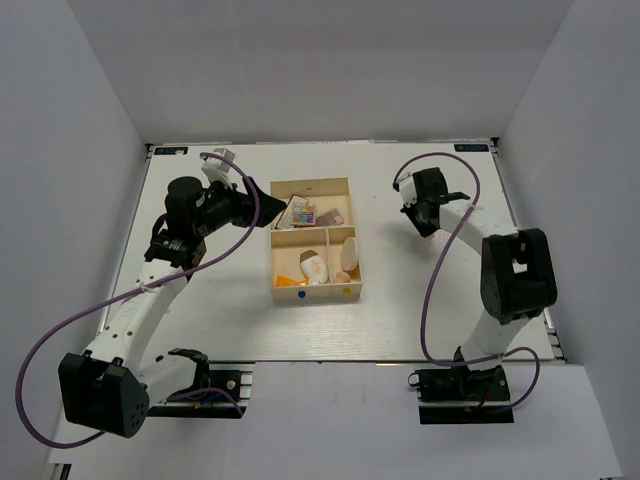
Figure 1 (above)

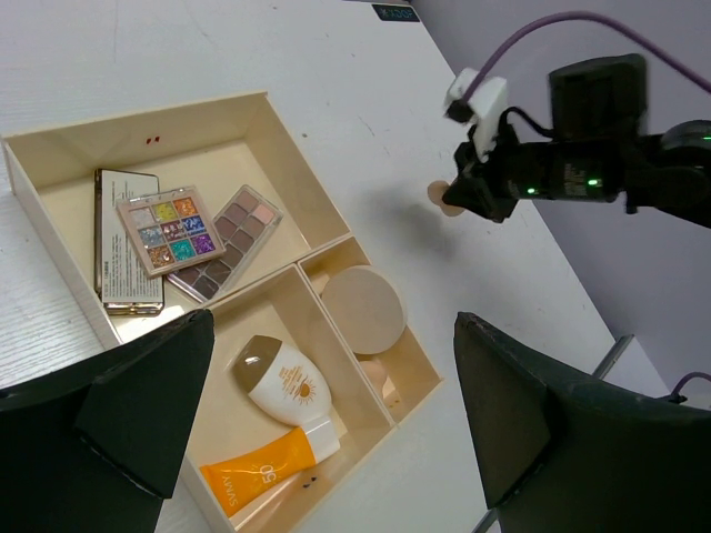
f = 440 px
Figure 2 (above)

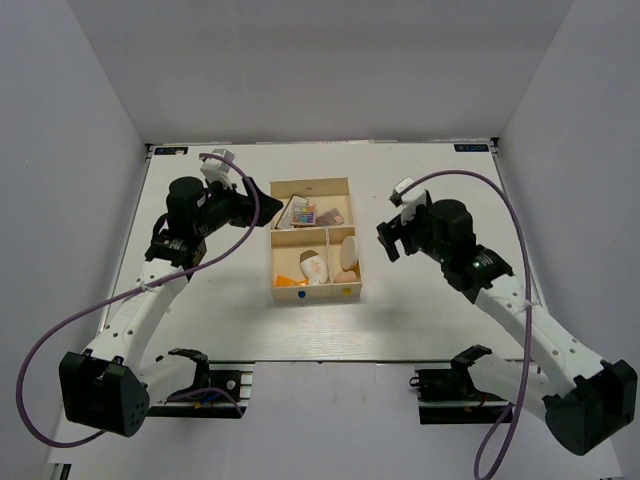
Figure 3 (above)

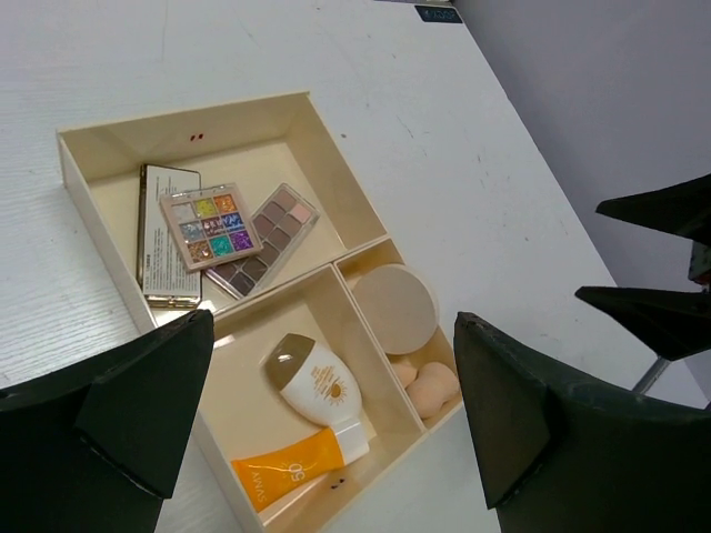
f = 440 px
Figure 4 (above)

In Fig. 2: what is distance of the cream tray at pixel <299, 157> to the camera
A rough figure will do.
0.43 m.
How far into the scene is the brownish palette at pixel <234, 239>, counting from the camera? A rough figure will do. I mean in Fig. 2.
0.42 m.
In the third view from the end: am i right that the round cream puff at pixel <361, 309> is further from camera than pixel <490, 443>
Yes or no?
Yes.
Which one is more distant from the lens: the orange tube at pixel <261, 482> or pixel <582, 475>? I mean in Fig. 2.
The orange tube at pixel <261, 482>.
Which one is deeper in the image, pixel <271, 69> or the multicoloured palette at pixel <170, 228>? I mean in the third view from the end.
Pixel <271, 69>.
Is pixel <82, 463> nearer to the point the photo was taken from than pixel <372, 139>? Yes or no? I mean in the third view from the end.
Yes.
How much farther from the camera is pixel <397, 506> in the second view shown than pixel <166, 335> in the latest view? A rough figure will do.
0.31 m.
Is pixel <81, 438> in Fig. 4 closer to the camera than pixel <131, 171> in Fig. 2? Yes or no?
Yes.
